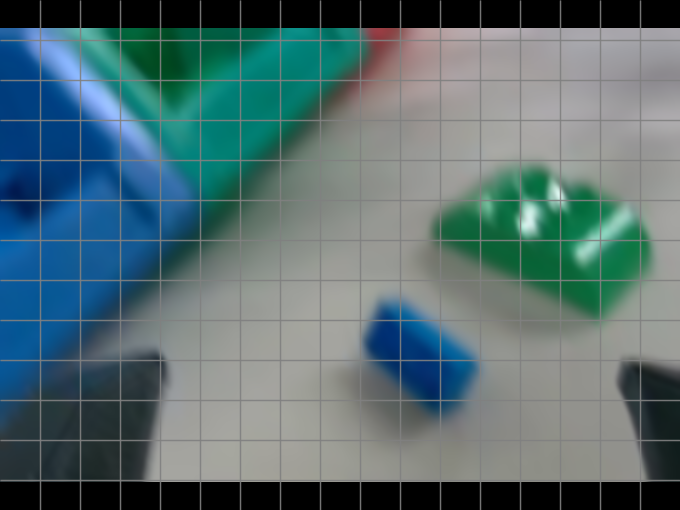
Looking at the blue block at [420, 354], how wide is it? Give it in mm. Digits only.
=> 18
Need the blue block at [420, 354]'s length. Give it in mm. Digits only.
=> 32
